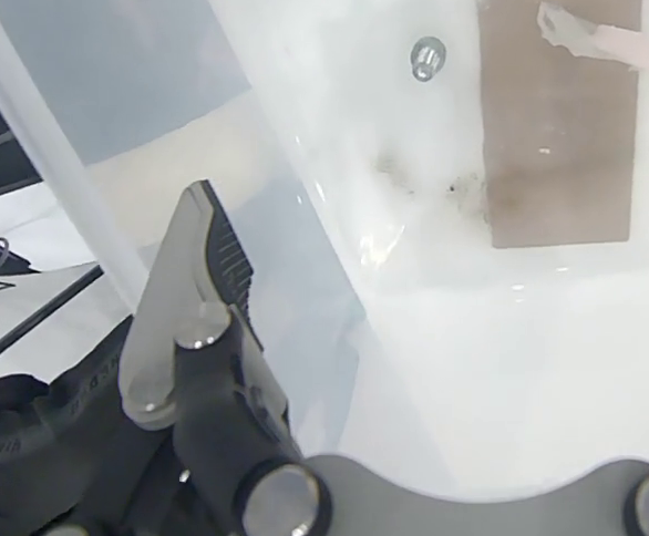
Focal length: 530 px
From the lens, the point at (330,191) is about 23.7 cm away.
